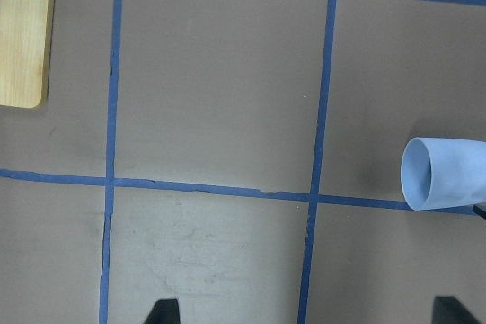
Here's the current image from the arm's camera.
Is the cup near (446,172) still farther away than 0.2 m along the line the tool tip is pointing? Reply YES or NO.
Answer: YES
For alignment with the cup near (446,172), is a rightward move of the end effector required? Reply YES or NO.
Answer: YES
